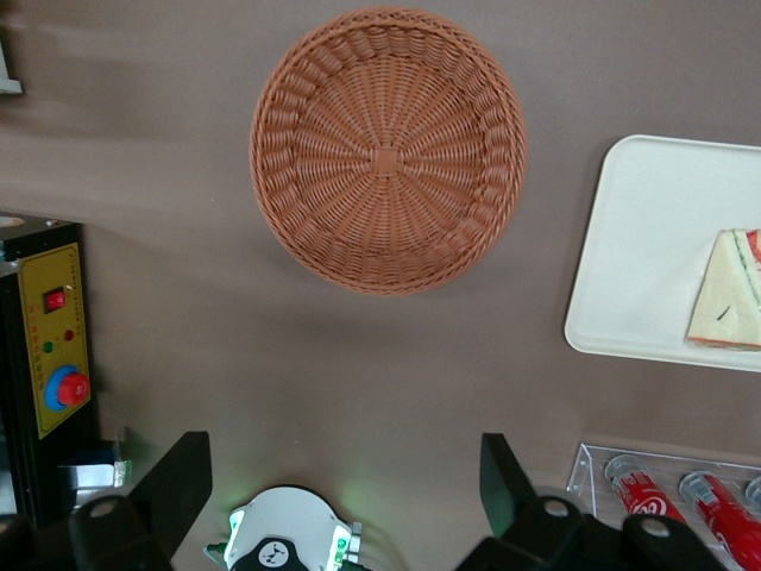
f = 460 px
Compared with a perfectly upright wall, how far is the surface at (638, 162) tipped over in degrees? 89
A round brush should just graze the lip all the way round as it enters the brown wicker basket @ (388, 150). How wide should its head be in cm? 27.3
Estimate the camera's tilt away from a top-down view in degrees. 18
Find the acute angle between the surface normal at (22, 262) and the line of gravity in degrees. 89
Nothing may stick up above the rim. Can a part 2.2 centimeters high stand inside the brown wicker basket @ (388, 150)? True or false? true
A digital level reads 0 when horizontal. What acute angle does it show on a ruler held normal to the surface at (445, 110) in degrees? 87
